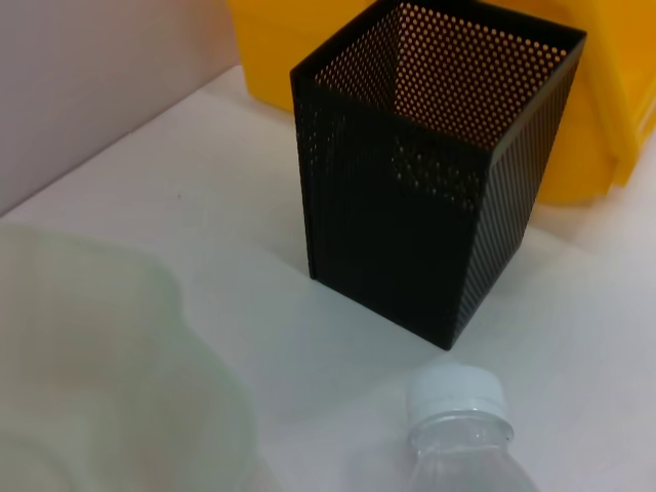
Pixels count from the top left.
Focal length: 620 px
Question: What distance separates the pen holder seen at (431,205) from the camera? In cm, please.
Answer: 21.3 cm or so.

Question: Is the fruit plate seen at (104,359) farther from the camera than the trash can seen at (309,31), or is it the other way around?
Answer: The trash can.

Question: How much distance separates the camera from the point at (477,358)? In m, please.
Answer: 0.265 m, roughly.

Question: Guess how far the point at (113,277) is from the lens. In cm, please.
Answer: 29.9 cm from the camera.

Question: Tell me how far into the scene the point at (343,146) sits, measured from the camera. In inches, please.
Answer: It's 8.6 in away.

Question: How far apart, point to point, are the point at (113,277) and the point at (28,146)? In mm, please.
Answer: It's about 83 mm.

